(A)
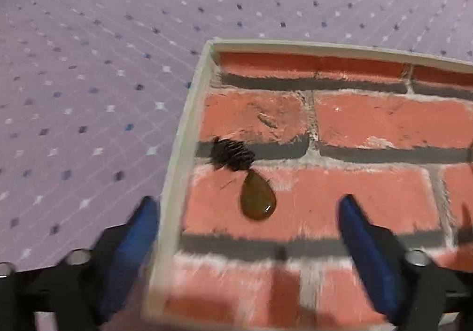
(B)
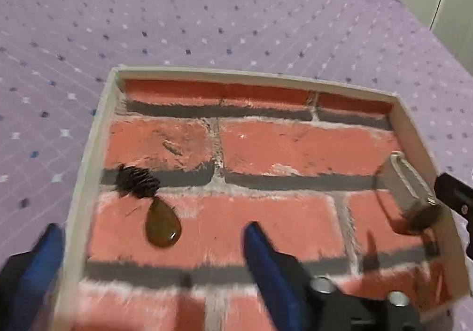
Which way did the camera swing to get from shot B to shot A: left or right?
left
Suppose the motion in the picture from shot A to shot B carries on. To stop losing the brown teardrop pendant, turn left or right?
left
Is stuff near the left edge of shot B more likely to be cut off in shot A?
no
